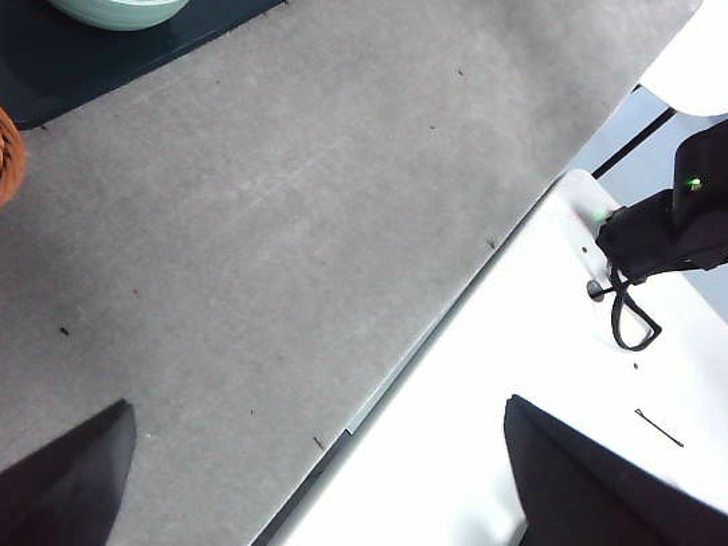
The distance from the fingertips to the dark tray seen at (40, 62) is 0.333 meters.
